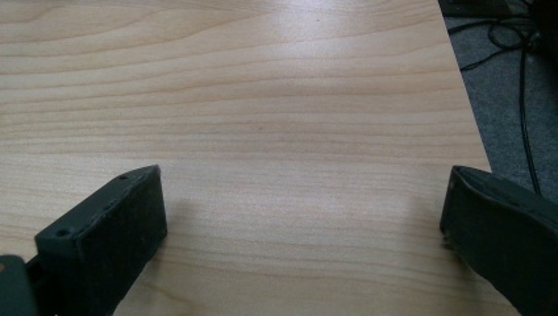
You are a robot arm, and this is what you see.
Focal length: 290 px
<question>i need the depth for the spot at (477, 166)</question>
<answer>10.9 centimeters</answer>
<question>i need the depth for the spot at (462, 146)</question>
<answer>11.2 centimeters</answer>
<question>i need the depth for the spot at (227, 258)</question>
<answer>9.4 centimeters</answer>
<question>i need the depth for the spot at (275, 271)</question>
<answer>9.2 centimeters</answer>
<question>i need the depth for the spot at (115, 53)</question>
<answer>13.3 centimeters</answer>
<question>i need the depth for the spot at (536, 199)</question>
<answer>6.5 centimeters</answer>
